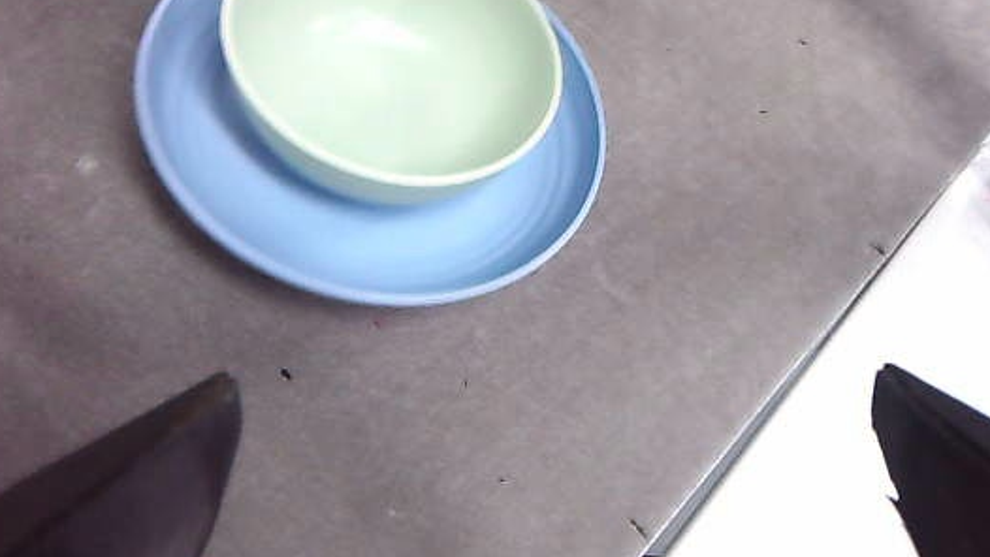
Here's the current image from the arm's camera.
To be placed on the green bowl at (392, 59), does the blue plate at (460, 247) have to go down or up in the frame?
up
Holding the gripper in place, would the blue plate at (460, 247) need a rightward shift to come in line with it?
yes
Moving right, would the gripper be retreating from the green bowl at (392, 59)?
yes
